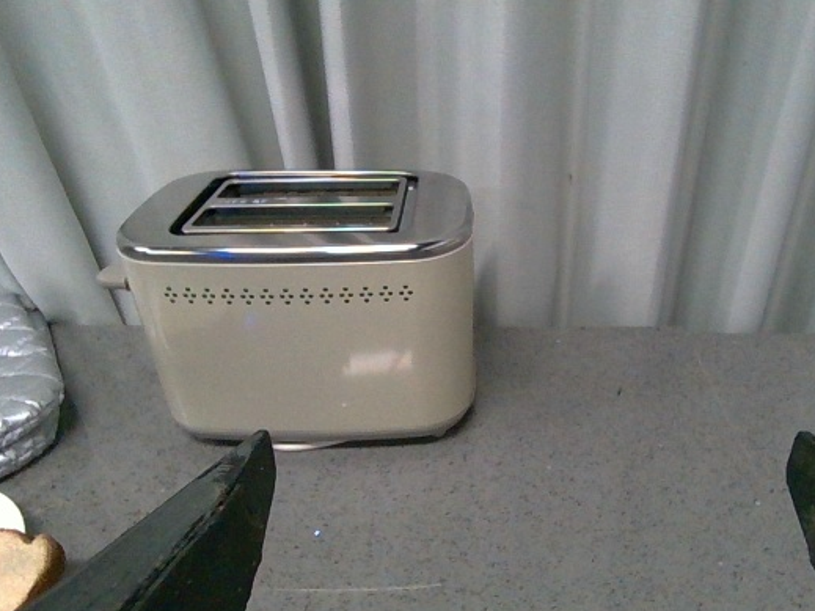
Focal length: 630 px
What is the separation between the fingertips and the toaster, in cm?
It's 34.2 cm.
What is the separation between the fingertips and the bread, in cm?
It's 42.0 cm.
